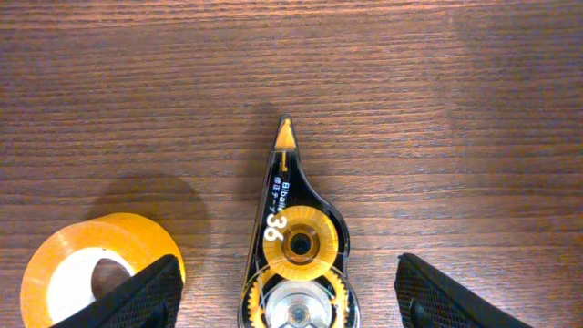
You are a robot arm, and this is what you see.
What distance separates the spot at pixel x=410, y=302 from the spot at pixel x=91, y=264, in metres? Tell me briefly. Answer: roughly 0.118 m
What's the range from the camera to the black-and-yellow tape roller @ x=296, y=248, in metres? Tell me briefly. Answer: Maybe 0.111 m.
How much distance separates the camera from the spot at pixel x=531, y=191, in metres? Tell me briefly. Answer: Maybe 0.128 m.
distance camera the spot at pixel x=185, y=214
In metres, please. Tell me briefly. Answer: Depth: 0.130 m.
Next: depth of the spot at pixel x=430, y=128 minus depth of the spot at pixel x=410, y=302. In metres, please. Tell me briefly. Answer: Roughly 0.043 m farther from the camera.
Less than 0.06 m from the camera: is that where the spot at pixel x=311, y=146 is? True or false? Answer: False
Say the depth of the spot at pixel x=474, y=188. In metres, please. Tell me briefly. Answer: 0.128 m.
Give the depth of the spot at pixel x=91, y=264 relative to the camera. In metres, please. Tell me briefly. Answer: About 0.117 m from the camera.
